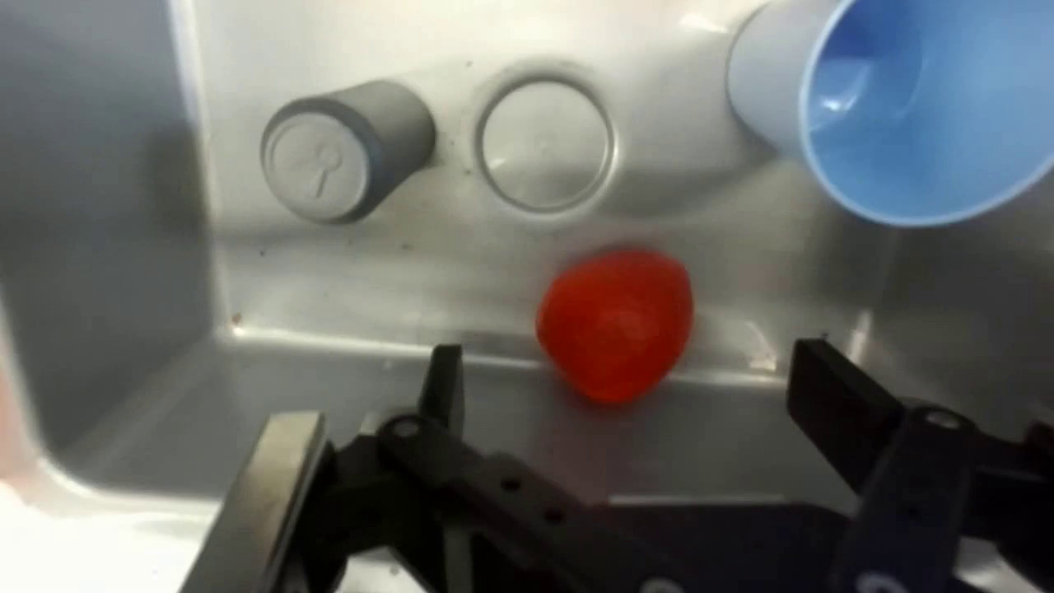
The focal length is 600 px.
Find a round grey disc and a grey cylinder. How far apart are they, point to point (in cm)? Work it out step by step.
Round grey disc: pixel (544, 143), depth ≈ 18.2 cm
Grey cylinder: pixel (354, 153), depth ≈ 13.1 cm
Offset across the image ≈ 4.5 cm
Depth offset = 18.2 - 13.1 = 5.1 cm
Distance = √(offset across the image² + depth offset²) = √(4.5² + 5.1²) = 6.8 cm
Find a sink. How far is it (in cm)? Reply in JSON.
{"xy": [90, 206], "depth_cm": 15.2}
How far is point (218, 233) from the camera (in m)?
0.196
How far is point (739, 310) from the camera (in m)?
0.197
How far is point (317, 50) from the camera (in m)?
0.174
